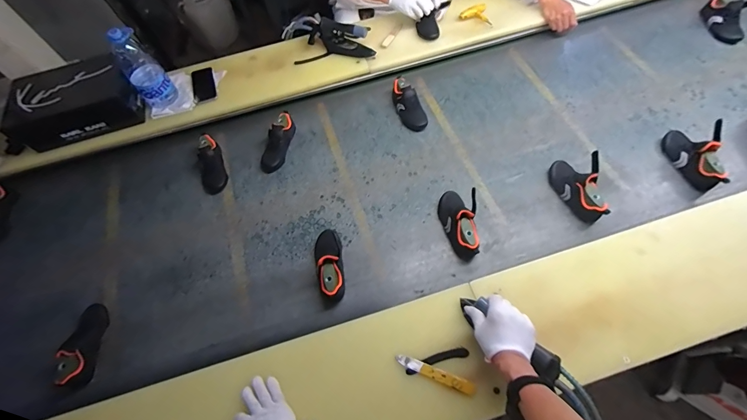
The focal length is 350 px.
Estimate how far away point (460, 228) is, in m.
0.858
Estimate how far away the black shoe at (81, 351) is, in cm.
84.1
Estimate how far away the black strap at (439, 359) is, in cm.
74.1
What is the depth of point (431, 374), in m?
0.722
